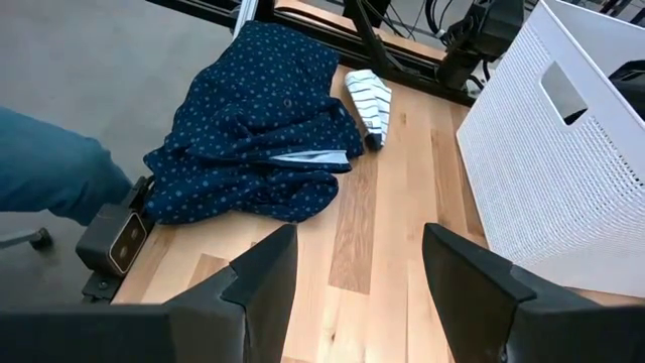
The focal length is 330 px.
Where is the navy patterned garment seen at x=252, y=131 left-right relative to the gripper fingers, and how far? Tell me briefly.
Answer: 0.095 m to the left, roughly.
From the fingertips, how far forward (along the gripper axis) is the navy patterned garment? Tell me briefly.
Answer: Close to 0.264 m.
